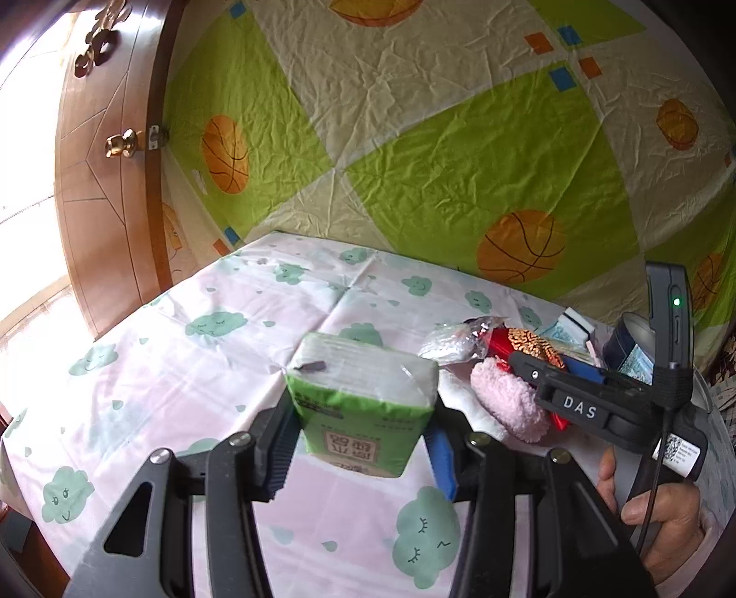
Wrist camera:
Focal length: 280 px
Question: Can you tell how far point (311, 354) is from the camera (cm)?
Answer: 9.4 cm.

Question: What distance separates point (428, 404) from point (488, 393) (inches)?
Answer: 5.6 in.

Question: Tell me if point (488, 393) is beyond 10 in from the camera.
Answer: Nope.

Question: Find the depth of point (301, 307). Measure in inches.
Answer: 12.5 in.

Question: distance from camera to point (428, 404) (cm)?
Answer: 8.2 cm.

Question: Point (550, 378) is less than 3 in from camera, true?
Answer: Nope.

